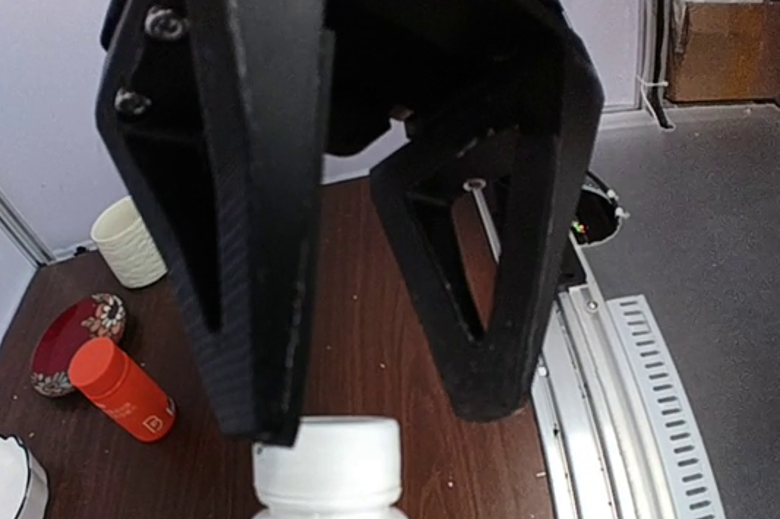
**Measure the straight-line distance from the amber labelled bottle @ (x=104, y=373) to the white cap @ (x=343, y=461). No need to be exact. Write numbers in words.**
thirty-five centimetres

**Is the white cap nearer to the camera than the amber labelled bottle, or the other way round?**
the white cap

